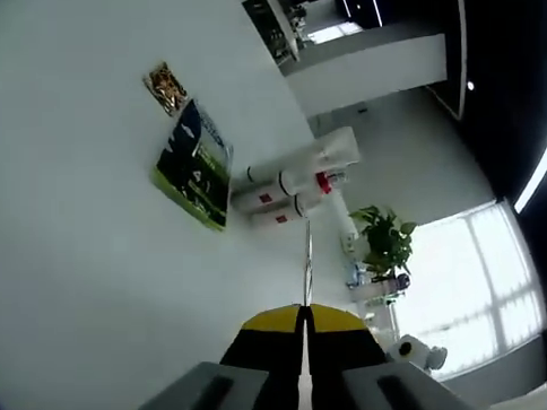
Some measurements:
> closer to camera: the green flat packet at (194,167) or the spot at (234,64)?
the green flat packet at (194,167)
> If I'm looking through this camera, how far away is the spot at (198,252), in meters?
approximately 0.247 m
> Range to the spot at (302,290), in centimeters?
approximately 48.0 cm
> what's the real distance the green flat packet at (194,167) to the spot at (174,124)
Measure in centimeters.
approximately 5.9 cm
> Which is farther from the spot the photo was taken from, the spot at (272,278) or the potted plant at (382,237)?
the potted plant at (382,237)
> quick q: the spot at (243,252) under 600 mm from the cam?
yes
